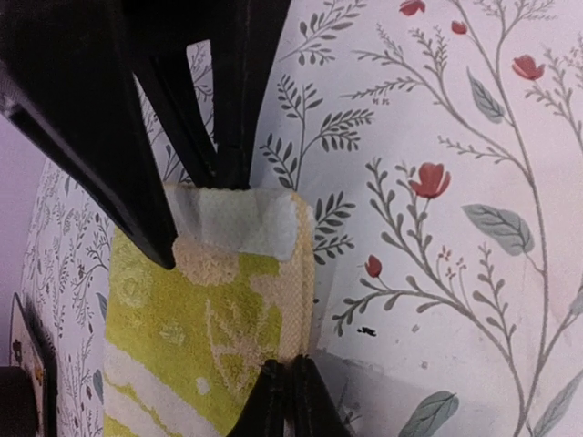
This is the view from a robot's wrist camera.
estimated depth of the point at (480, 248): 7.7 centimeters
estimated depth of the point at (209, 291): 11.4 centimeters
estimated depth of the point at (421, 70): 9.9 centimeters
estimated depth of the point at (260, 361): 9.7 centimeters
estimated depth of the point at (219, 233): 10.9 centimeters
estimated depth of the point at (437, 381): 7.3 centimeters
